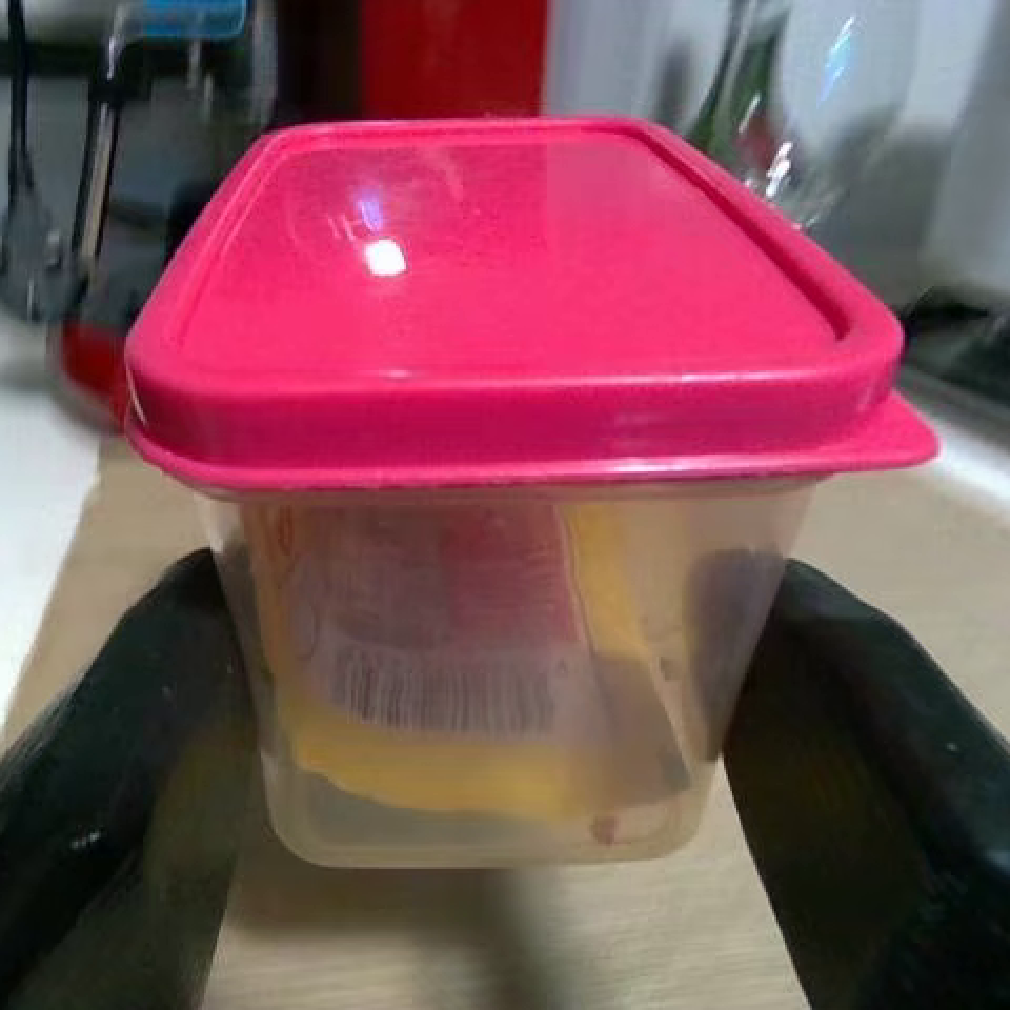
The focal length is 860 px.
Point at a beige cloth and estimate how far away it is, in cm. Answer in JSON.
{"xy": [546, 935], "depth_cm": 13.9}
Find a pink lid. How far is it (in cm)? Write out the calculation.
Pixel: (451, 304)
Edge pixels: (147, 310), (868, 293)
Size in the image = √((868 − 147)² + (310 − 293)²) = 721 px
True size ≈ 6.4 cm
Distance = focal length × true size ÷ size in the image = 860 × 6.4 ÷ 721 = 7.6 cm
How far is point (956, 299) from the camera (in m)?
0.45
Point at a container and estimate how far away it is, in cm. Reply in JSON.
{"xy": [503, 390], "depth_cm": 6.3}
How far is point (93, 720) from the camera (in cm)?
6.7
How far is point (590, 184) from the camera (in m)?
0.11
